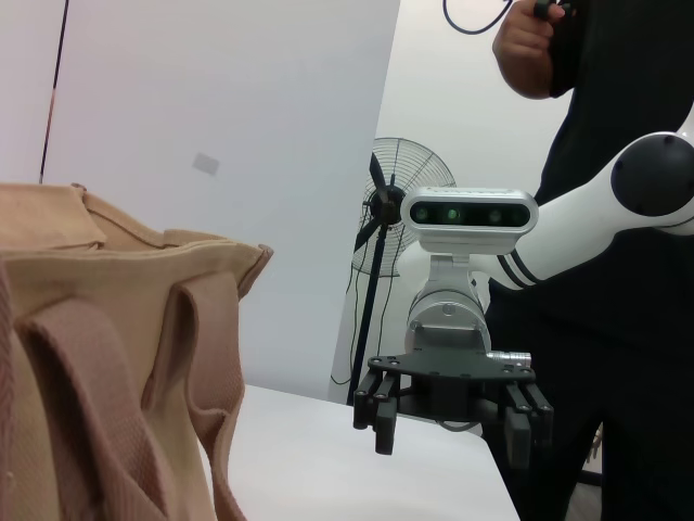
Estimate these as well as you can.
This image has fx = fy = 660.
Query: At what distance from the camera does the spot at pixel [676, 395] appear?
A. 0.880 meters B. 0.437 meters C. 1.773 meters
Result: A. 0.880 meters
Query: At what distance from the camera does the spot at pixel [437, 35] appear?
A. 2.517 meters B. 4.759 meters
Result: A. 2.517 meters
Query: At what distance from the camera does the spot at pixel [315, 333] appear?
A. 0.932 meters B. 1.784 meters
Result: A. 0.932 meters
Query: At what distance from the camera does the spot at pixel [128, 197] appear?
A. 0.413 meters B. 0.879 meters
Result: B. 0.879 meters
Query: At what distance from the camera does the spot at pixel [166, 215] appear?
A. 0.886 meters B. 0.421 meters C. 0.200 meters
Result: A. 0.886 meters
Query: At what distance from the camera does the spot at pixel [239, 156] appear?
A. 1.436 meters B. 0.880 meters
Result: B. 0.880 meters
